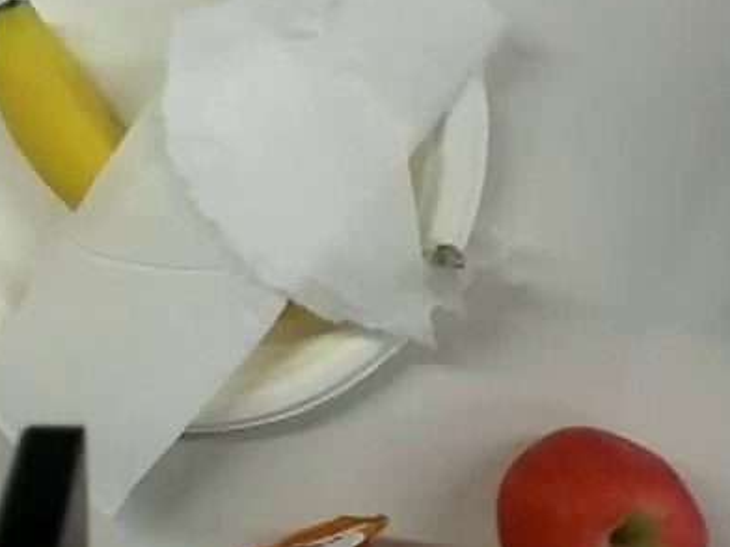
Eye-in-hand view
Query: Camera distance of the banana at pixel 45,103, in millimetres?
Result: 491 millimetres.
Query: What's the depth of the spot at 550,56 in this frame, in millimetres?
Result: 511 millimetres.
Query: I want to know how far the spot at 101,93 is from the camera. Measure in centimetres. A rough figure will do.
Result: 52 centimetres.
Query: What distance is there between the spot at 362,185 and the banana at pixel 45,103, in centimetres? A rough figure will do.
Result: 12 centimetres.
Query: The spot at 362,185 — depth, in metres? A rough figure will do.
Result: 0.49 metres.
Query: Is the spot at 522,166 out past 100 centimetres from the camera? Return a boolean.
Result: False
